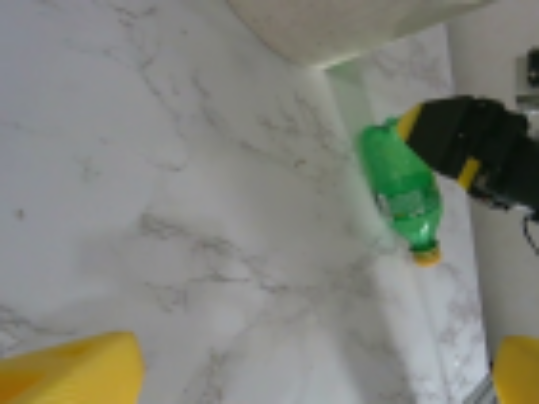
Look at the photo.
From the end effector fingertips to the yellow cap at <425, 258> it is 0.34 meters.
